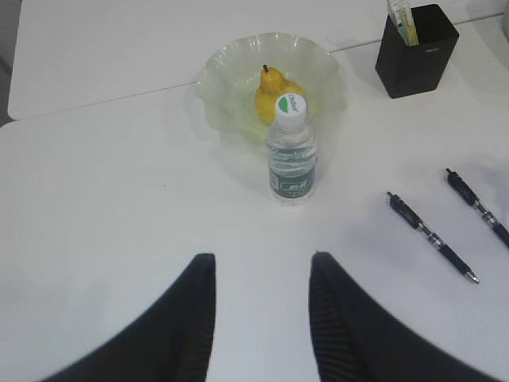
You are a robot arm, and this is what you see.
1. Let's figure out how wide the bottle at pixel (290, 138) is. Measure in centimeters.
5.3 centimeters
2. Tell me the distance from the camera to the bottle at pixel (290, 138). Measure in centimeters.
40.9 centimeters
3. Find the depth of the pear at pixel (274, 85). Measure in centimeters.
53.9 centimeters
